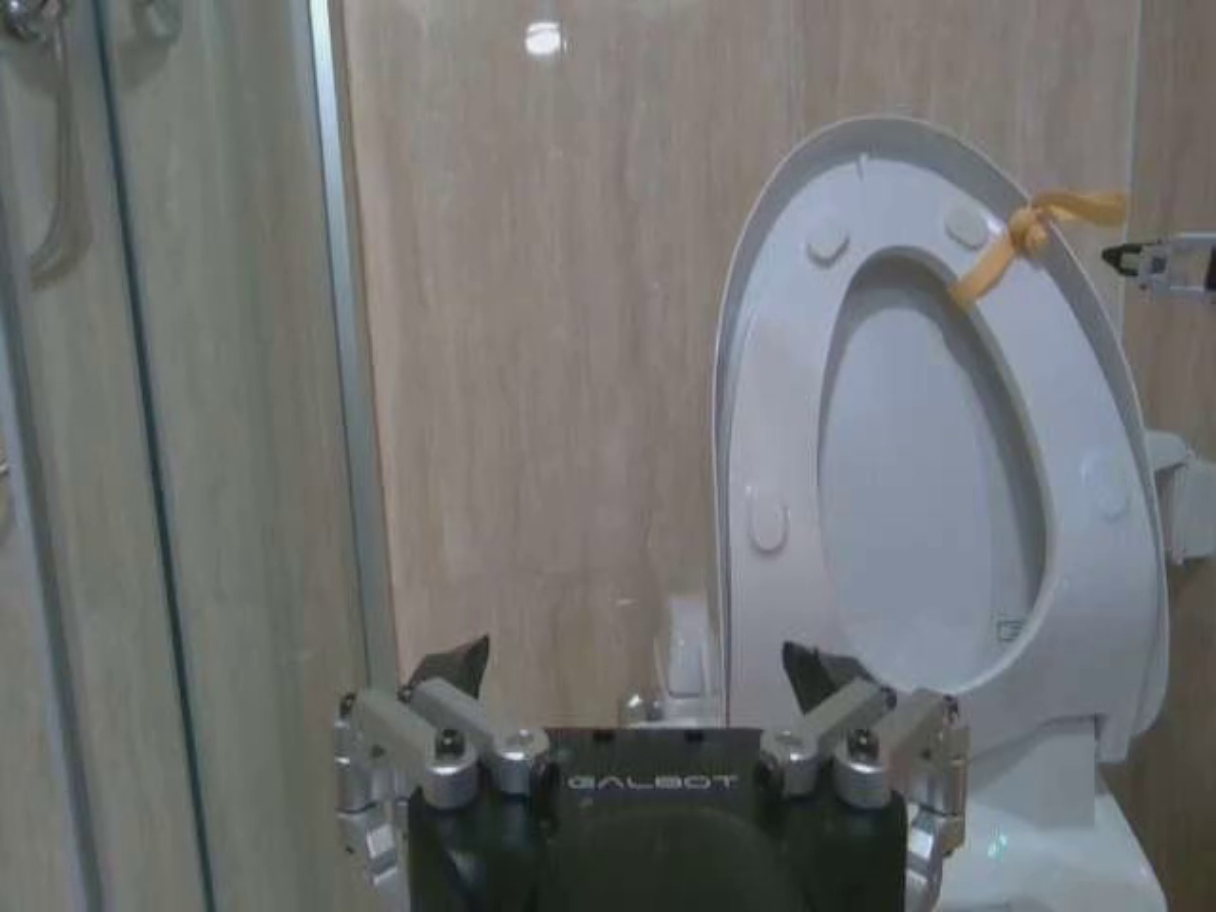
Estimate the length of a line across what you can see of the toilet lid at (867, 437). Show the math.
Physical size ≈ 36.7 cm
Edge pixels: (715, 437), (1142, 437)
Apparent size = 1142 − 715 = 427 px
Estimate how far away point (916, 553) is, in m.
0.595
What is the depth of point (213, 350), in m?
0.821
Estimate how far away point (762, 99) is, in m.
0.813
